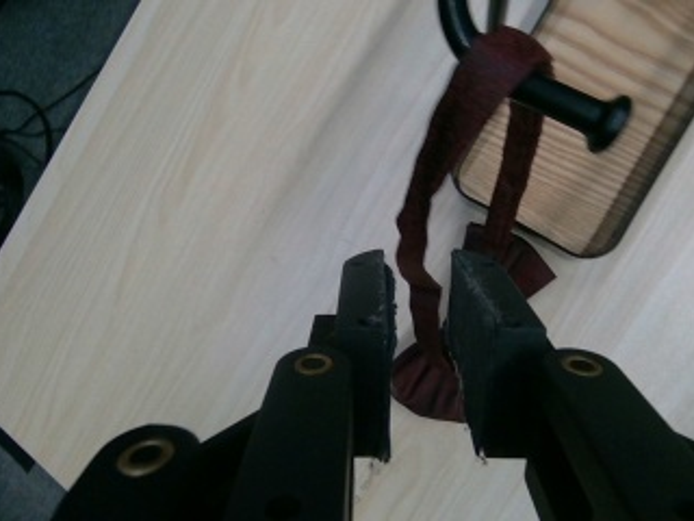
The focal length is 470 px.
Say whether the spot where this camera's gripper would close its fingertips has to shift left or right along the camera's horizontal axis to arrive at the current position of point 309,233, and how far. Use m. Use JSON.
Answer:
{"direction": "left", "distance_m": 0.042}

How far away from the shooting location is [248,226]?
33.1cm

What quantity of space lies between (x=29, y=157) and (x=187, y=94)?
3.861 feet

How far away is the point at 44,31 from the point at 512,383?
5.213ft

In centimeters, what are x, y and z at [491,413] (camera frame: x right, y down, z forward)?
(2.4, 2.5, 7.6)

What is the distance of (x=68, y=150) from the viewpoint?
0.381m

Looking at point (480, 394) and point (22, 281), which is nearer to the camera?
point (480, 394)

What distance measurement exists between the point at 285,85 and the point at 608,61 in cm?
20.6

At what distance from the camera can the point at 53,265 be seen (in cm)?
37.7

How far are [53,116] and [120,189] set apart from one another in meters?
1.121

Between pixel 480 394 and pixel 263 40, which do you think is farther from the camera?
pixel 263 40

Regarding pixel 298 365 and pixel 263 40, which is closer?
pixel 298 365

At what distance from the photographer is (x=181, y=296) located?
13.47 inches

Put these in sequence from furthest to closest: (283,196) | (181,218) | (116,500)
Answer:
(181,218), (283,196), (116,500)

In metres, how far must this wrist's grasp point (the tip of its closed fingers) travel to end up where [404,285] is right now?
0.186

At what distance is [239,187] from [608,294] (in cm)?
24.8

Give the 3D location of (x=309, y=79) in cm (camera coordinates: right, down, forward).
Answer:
(-2.6, -12.5, 32.5)

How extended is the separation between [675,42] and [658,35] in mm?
10

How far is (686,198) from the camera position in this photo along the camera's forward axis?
0.257 metres

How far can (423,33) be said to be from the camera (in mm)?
305

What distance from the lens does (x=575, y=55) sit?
10.55 inches

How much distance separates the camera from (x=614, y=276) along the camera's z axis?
0.264 metres

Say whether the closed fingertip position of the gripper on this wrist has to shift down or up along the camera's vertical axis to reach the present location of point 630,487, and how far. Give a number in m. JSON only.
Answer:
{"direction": "down", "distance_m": 0.017}

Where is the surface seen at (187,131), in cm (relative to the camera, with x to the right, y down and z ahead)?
(-11.6, -9.4, 34.9)

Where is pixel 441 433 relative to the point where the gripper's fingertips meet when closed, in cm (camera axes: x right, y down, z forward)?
(4.1, 10.0, 17.4)

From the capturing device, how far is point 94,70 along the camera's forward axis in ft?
4.021

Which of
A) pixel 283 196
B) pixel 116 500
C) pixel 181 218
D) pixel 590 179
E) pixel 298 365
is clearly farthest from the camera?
pixel 181 218
